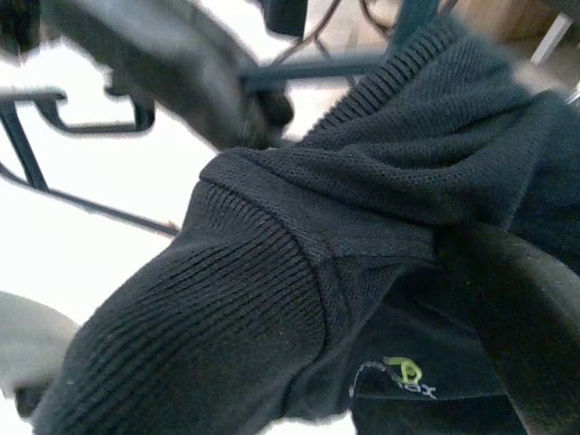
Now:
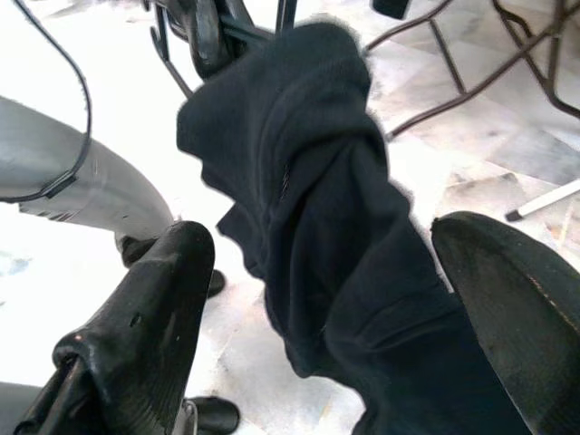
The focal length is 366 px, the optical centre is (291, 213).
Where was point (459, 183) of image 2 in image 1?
hidden
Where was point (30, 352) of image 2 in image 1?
out of view
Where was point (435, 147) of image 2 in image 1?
hidden
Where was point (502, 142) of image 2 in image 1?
hidden
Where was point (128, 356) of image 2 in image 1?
on the gripper
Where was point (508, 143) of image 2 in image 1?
hidden
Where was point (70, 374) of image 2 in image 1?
on the gripper
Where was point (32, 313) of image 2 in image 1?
out of view
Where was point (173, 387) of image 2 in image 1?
on the gripper
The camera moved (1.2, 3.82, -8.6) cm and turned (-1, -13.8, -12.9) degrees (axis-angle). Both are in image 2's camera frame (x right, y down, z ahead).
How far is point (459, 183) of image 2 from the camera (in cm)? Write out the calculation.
Same point in image 1: hidden, so can't triangulate
Estimated depth ≈ 94.7 cm
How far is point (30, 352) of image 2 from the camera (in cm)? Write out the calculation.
Same point in image 1: out of view, so can't triangulate
Estimated depth ≈ 79.6 cm
